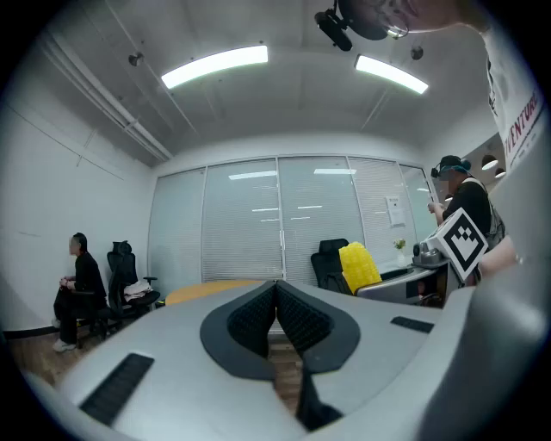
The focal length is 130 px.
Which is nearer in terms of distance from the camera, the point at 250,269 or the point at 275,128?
the point at 250,269

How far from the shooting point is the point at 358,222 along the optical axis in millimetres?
1520

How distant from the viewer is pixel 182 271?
151.1cm

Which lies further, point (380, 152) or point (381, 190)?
point (380, 152)

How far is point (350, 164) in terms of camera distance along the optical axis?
5.624ft

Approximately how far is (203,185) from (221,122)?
1.353 m

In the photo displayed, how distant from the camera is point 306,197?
162.5cm

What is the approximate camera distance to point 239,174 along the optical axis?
176.1 cm

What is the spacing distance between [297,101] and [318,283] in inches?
115.81

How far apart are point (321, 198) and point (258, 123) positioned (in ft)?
5.539

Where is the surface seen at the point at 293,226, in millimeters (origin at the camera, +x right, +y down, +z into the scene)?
(217, 107, 1551)

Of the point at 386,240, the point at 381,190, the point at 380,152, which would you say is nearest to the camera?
the point at 386,240

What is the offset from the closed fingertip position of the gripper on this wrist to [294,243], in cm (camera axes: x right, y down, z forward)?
(21.5, 24.6, 139.9)

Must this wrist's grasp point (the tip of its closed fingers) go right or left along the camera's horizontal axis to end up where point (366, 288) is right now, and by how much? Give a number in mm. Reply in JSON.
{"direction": "right", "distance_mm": 113}

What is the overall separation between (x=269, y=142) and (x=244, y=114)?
0.957m

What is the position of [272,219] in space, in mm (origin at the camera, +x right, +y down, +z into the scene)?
(-33, 13, 1592)

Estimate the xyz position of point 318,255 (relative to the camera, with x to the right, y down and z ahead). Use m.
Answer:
(0.494, 0.421, 1.391)

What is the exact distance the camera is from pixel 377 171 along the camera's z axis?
167.4 centimetres

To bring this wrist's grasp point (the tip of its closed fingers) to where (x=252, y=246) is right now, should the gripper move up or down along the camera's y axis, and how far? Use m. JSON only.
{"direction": "down", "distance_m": 0.294}

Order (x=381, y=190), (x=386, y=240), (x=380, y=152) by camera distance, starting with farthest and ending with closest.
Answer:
1. (x=380, y=152)
2. (x=381, y=190)
3. (x=386, y=240)

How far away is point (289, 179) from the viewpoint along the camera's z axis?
169.2cm

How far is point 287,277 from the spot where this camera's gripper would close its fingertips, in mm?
1465

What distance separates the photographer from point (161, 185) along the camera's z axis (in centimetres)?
182.2

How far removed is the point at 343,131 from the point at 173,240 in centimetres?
327.5

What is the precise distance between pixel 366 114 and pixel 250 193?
290.8cm

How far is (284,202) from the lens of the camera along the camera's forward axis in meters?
1.623

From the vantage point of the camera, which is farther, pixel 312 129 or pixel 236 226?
pixel 312 129
